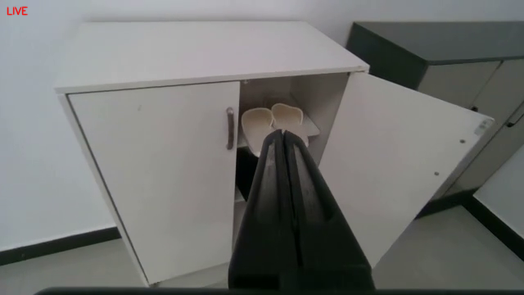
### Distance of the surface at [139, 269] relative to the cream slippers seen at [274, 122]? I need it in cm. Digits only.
41.1

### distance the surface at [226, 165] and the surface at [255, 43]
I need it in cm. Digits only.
20.2

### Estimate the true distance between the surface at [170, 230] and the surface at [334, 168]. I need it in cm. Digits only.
34.1

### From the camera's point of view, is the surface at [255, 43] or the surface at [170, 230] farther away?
surface at [170, 230]

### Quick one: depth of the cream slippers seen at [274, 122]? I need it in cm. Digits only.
53.6

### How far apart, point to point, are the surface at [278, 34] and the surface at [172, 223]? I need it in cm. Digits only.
39.0

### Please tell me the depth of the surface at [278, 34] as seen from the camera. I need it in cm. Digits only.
47.0

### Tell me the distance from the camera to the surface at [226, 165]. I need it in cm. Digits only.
44.3

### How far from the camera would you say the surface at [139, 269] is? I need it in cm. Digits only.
55.2

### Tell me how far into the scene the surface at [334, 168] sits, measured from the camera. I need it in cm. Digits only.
53.4

